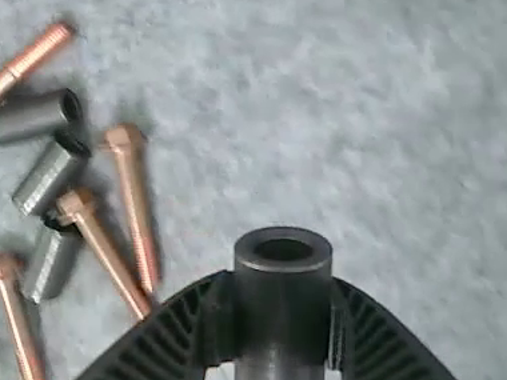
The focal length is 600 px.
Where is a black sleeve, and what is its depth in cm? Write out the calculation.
Location: (283, 334)
Endpoints: (244, 327), (331, 327)
Size in the image = 331 - 244 = 87 px
True size: about 1.8 cm
Distance from the camera = focal length * true size / size in the image = 600 * 1.8 / 87 = 12.4 cm
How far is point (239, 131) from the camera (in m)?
0.256
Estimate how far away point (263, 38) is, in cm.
24.7
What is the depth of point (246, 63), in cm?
25.0
